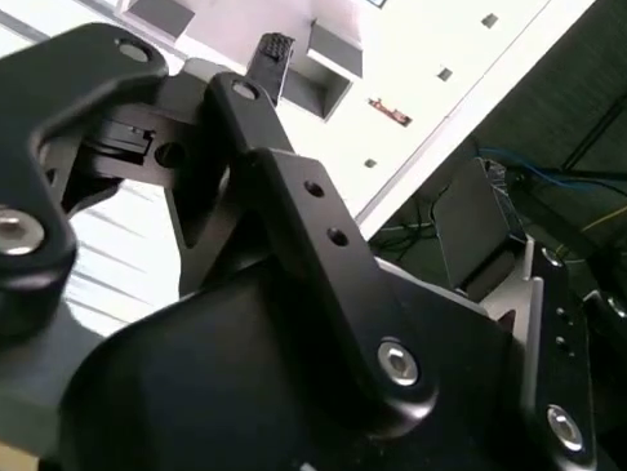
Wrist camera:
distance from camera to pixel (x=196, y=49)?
Approximately 31.7 cm

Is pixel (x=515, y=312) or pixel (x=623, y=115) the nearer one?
Pixel (x=515, y=312)

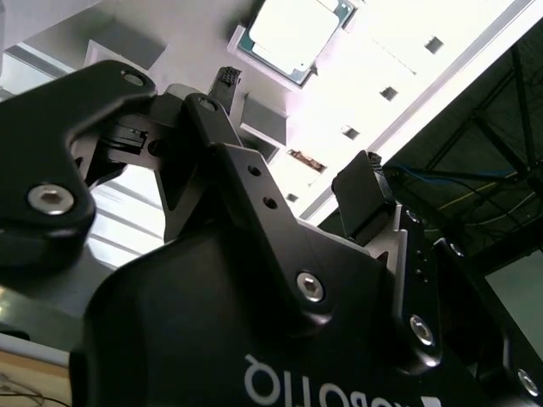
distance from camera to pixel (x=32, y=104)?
Approximately 7.4 cm

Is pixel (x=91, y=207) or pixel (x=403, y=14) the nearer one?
Pixel (x=91, y=207)

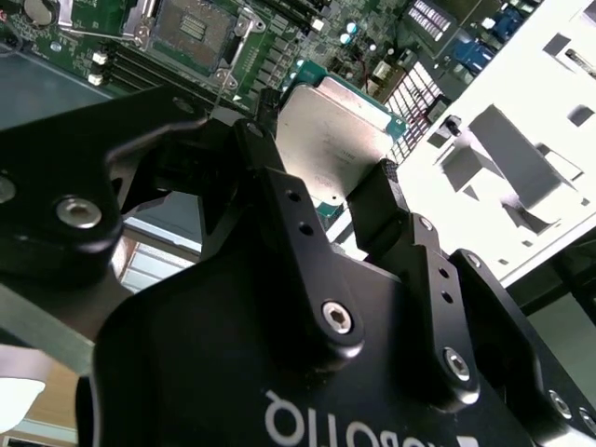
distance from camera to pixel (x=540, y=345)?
Approximately 10.2 cm

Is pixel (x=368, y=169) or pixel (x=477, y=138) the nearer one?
Pixel (x=368, y=169)

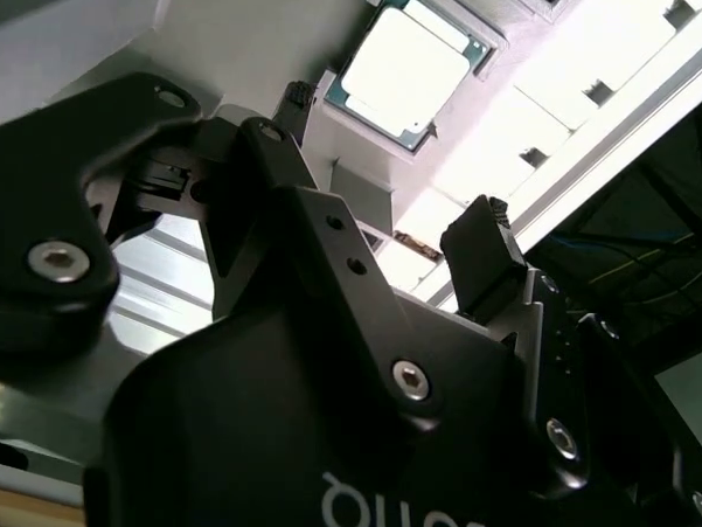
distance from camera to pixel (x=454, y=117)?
Approximately 21.8 cm

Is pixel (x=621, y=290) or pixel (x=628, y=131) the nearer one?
Pixel (x=628, y=131)

